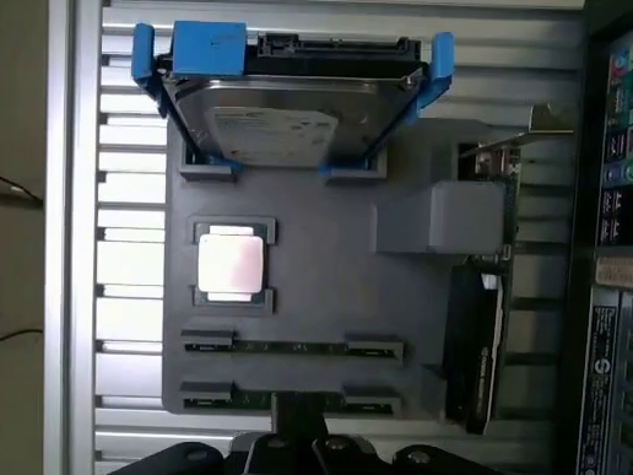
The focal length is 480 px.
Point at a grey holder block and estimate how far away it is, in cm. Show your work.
Location: (453, 216)
Endpoints: (438, 253), (439, 182)
Apparent span = sqrt((439 - 438)^2 + (253 - 182)^2) = 71 px
Physical span ≈ 2.8 cm
Depth = focal length * physical span / apparent span = 480 * 2.8 / 71 = 18.9 cm
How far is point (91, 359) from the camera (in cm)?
34.3
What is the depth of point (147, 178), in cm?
33.7
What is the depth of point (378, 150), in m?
0.281
